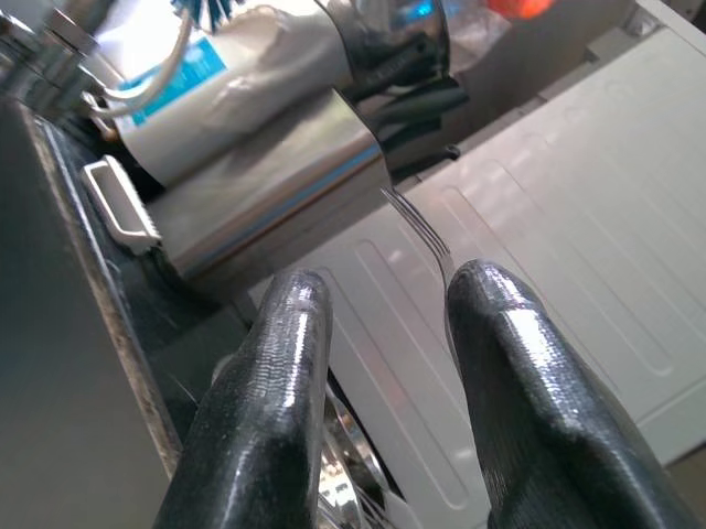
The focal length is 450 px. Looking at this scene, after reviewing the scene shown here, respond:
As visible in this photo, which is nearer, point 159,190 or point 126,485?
point 126,485

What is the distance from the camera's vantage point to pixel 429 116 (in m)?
0.411

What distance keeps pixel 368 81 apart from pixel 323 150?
0.086 m

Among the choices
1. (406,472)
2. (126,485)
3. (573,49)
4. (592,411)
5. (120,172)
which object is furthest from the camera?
(573,49)

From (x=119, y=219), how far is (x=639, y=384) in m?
0.697

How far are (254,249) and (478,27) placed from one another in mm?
306

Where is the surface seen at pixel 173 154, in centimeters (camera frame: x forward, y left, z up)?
(41.3, 17.3, 10.2)

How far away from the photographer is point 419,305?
674 millimetres

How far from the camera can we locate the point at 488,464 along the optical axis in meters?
0.072

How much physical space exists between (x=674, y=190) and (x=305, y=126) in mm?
631

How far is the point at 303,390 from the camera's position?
0.205 ft

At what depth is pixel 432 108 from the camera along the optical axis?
0.410 metres

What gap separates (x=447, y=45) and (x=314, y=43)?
0.129 metres

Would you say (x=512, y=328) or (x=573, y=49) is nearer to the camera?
(x=512, y=328)

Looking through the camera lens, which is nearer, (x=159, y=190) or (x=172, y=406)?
(x=172, y=406)

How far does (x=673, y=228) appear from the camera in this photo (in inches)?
27.21

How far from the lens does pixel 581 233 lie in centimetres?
69.5

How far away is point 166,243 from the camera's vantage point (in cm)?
39.5

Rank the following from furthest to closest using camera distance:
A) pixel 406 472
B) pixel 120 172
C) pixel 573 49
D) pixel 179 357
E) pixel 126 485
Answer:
pixel 573 49 → pixel 406 472 → pixel 120 172 → pixel 179 357 → pixel 126 485

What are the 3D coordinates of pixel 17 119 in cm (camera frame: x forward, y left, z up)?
(34.2, 26.7, 11.2)

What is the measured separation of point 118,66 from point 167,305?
26.0cm

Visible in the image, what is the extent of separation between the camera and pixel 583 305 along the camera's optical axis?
66.8cm

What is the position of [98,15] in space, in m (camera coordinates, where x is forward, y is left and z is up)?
(0.237, 0.140, 0.134)
